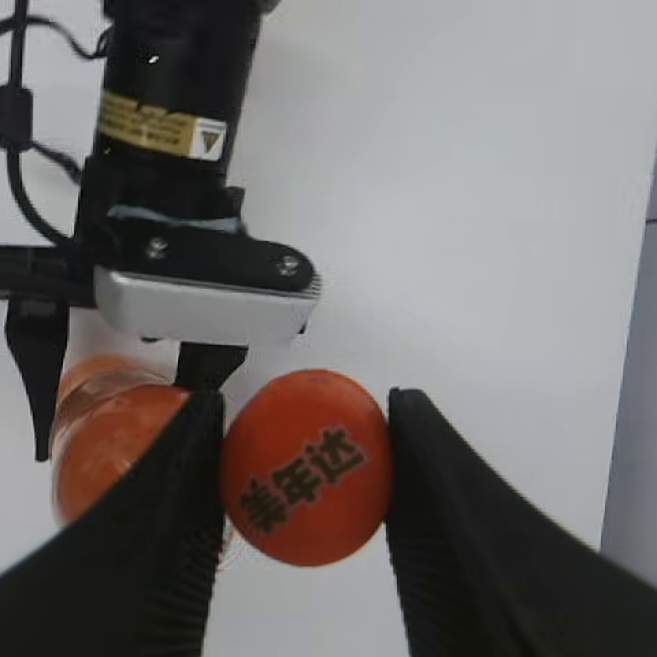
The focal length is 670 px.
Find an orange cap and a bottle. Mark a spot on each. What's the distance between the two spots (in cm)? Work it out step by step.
Orange cap: at (305, 467), depth ≈ 10.6 cm
Bottle: at (108, 438), depth ≈ 20.0 cm
Difference in the image plane ≈ 6.1 cm
Depth difference = 20.0 − 10.6 = 9.4 cm
Straight-line distance = √(difference in the image plane² + depth difference²) = √(6.1² + 9.4²) = 11.2 cm
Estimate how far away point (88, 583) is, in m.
0.067
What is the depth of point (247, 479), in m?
0.108
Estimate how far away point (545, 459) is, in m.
0.486
